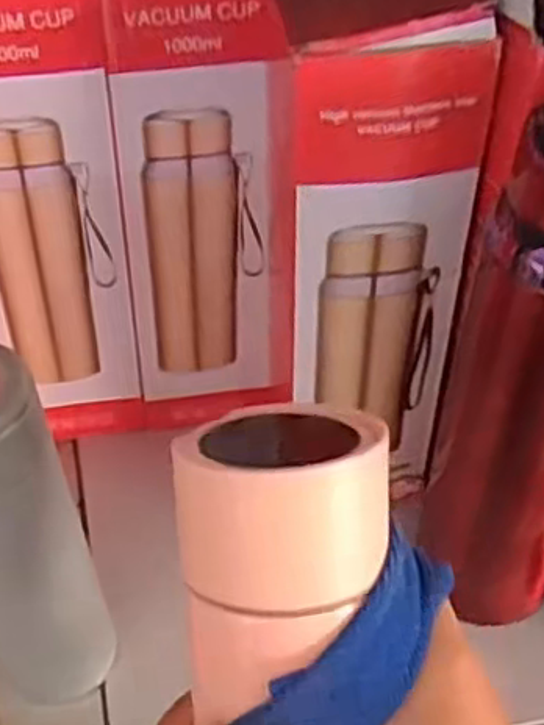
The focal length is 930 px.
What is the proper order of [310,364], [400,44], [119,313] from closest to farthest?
[400,44]
[310,364]
[119,313]

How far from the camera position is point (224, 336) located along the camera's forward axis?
58.8 cm

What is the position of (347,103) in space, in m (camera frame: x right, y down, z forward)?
(0.031, -0.106, 0.396)

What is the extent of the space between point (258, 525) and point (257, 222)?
0.299 m

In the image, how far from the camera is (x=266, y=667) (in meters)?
0.261

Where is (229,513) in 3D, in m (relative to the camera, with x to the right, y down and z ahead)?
(-0.012, 0.043, 0.261)

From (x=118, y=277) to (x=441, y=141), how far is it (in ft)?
0.691

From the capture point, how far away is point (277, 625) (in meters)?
0.260

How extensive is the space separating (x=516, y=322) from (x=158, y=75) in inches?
8.30

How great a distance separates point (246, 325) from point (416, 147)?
0.198 metres

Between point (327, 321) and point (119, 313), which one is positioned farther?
point (119, 313)

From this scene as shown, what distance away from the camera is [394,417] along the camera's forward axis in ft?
1.720

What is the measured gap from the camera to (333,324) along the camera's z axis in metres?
0.477

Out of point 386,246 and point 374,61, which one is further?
point 386,246

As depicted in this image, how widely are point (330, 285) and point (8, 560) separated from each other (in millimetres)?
200

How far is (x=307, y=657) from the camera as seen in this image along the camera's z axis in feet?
0.848

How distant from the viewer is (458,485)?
0.478 metres

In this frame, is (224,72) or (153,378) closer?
(224,72)

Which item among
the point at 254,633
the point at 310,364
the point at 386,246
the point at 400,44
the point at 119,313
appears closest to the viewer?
the point at 254,633

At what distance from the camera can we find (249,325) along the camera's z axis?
1.913 feet

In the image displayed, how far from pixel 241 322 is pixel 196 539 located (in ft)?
1.067

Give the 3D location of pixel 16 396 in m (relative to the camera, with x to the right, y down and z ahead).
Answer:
(-0.101, 0.013, 0.362)

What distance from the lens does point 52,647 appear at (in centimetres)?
44.8
